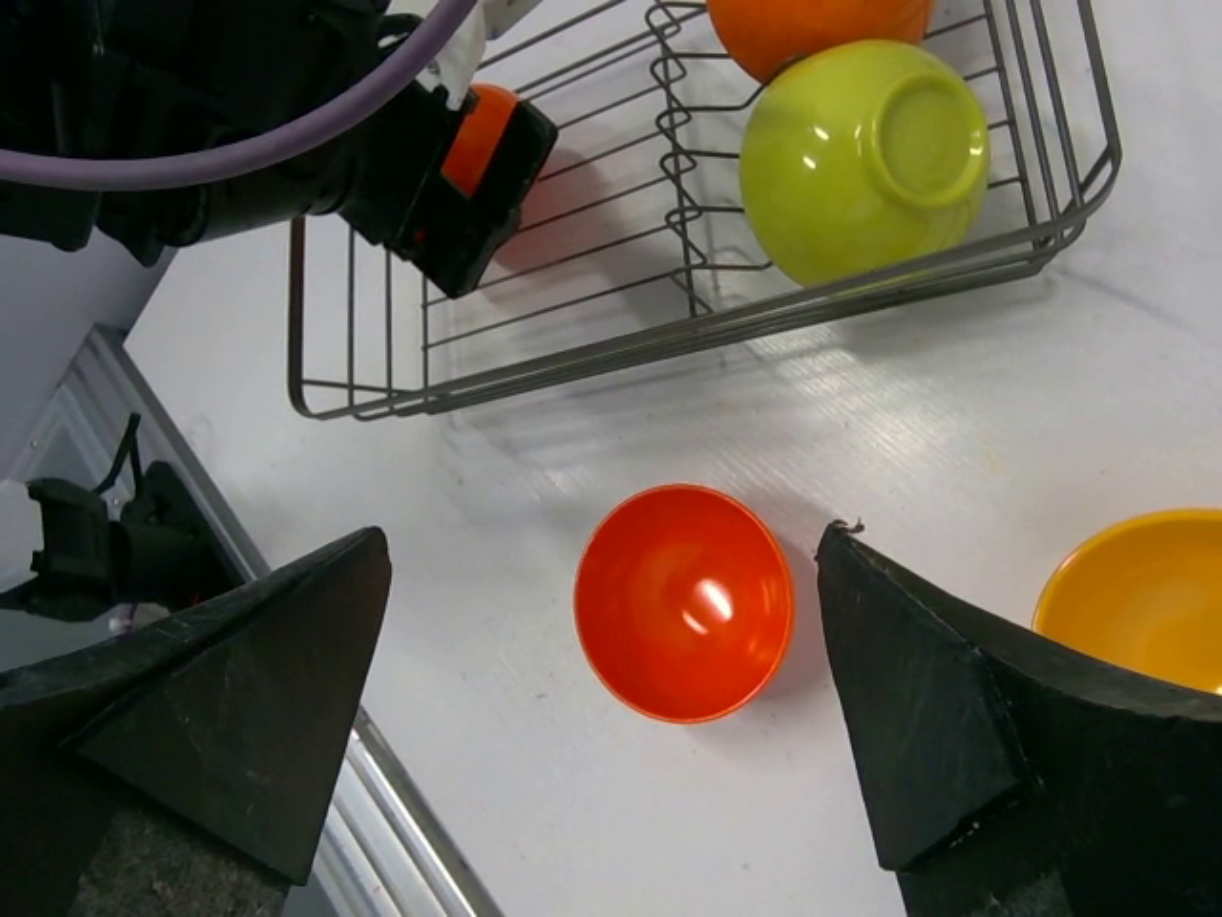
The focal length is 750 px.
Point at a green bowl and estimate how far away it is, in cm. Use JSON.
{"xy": [863, 176], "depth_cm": 28.6}
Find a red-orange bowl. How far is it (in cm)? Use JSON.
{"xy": [684, 587], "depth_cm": 39.5}
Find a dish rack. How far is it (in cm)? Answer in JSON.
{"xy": [634, 266], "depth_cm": 45.8}
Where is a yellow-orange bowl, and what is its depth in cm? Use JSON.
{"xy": [1131, 600], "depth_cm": 29.9}
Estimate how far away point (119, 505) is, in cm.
66.6
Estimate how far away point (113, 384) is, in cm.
69.3
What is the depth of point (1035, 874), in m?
0.070
